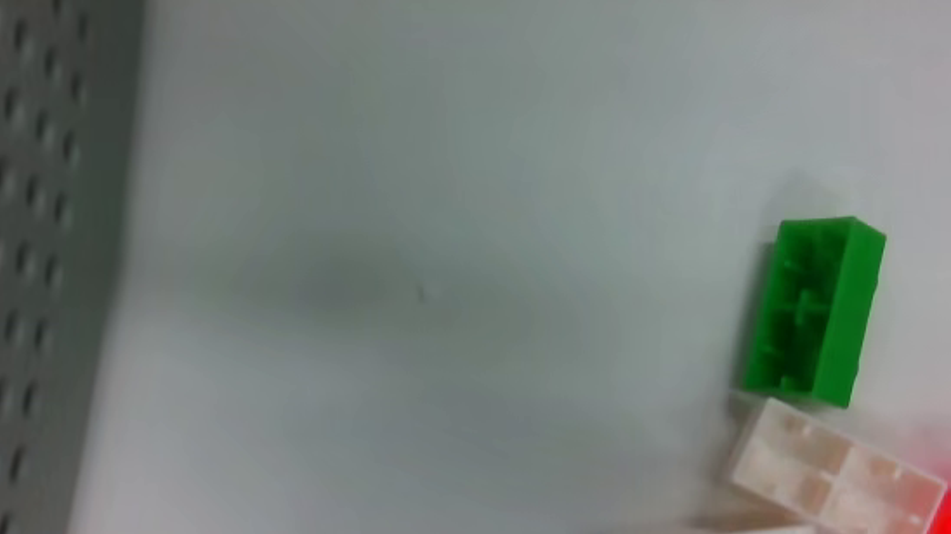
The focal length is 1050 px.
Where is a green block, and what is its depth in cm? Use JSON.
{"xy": [813, 309], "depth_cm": 18.2}
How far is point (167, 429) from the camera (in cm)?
20.1
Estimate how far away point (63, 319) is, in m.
0.176
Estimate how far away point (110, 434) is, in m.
0.201
